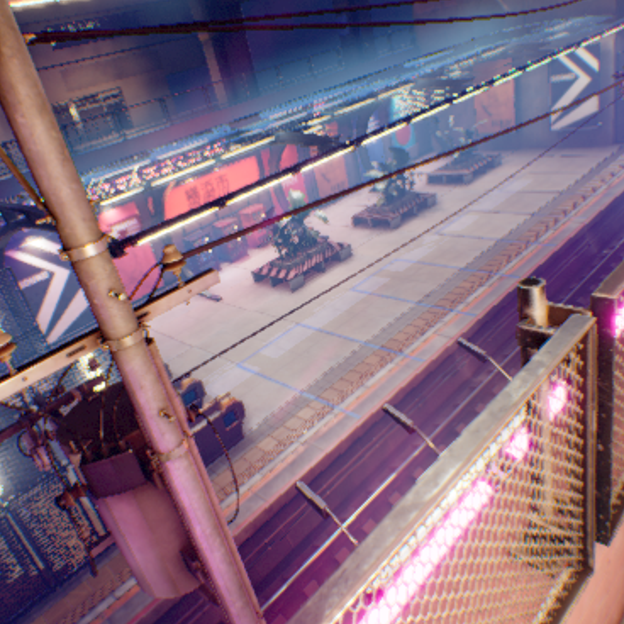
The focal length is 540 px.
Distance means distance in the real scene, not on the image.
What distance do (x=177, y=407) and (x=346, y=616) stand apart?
31.7 ft

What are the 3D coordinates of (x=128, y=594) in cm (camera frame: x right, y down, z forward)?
(-386, 591, 1126)

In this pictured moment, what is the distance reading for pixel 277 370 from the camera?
699 inches

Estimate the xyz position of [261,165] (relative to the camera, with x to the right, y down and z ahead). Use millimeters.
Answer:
(-2747, -7936, 29264)

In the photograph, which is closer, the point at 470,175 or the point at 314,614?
the point at 314,614

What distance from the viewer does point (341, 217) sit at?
30766 mm

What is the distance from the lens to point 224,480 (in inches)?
539

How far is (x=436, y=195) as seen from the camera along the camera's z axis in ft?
100

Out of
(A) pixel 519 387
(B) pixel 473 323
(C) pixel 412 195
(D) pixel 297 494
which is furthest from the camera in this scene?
(C) pixel 412 195

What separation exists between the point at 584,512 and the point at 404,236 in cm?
2456

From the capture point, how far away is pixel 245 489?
43.5ft

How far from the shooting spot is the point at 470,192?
2972 centimetres

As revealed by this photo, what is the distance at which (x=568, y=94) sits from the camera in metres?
31.1

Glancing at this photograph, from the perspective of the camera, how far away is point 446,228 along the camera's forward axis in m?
25.8

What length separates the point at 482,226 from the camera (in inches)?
984

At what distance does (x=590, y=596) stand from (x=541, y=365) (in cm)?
164

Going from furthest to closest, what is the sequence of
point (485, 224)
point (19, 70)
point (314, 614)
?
point (485, 224)
point (19, 70)
point (314, 614)

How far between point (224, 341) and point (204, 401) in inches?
146

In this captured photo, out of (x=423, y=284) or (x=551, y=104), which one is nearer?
(x=423, y=284)

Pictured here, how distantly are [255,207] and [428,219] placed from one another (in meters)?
9.04

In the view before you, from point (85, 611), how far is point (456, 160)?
29.7m

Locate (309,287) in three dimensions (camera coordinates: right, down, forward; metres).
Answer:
(-0.14, -1.04, 23.14)

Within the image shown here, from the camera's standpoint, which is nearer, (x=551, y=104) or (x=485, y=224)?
(x=485, y=224)
